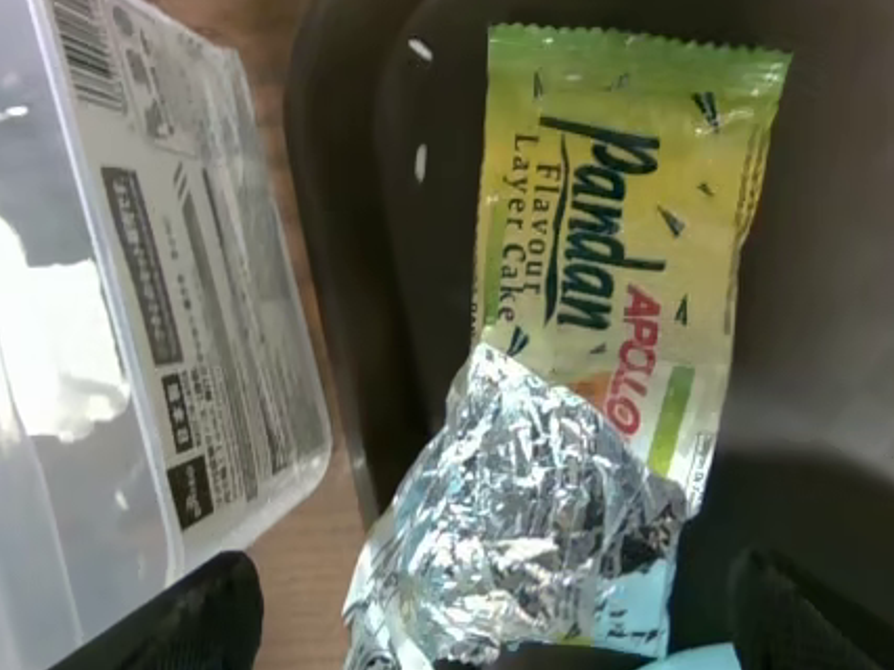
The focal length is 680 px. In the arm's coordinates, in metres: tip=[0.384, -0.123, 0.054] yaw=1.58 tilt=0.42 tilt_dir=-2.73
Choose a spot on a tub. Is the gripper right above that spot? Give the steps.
Tub: at (51, 281)
Where the gripper would land: (511, 532)
Offset right in the image: about -0.053 m
Offset up in the image: about 0.041 m
Image right, in the arm's axes = (cos(yaw), sin(yaw)) = (cos(1.58), sin(1.58)) = (-0.009, 1.000)
Image up, in the arm's axes = (-sin(yaw), cos(yaw)) = (-1.000, -0.009)
Move = offset right * image right + offset up * image up = -0.053 * (-0.009, 1.000) + 0.041 * (-1.000, -0.009) = (-0.041, -0.053) m
New position = tip + move = (0.384, -0.123) + (-0.041, -0.053) = (0.343, -0.176) m
Distance to move = sqrt((-0.041)^2 + (-0.053)^2) = 0.067 m
Lined up (within 0.02 m)? 0.067 >= 0.02, so no
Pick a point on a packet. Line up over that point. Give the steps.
Packet: at (627, 218)
Where the gripper would land: (511, 532)
Offset right in the image: about 0.020 m
Offset up in the image: about 0.056 m
Image right, in the arm's axes = (cos(yaw), sin(yaw)) = (cos(1.58), sin(1.58)) = (-0.009, 1.000)
Image up, in the arm's axes = (-sin(yaw), cos(yaw)) = (-1.000, -0.009)
Move = offset right * image right + offset up * image up = 0.020 * (-0.009, 1.000) + 0.056 * (-1.000, -0.009) = (-0.056, 0.019) m
New position = tip + move = (0.384, -0.123) + (-0.056, 0.019) = (0.328, -0.104) m
Distance to move = sqrt((-0.056)^2 + 0.019^2) = 0.059 m
Lined up already (within 0.02 m)? 0.059 >= 0.02, so no
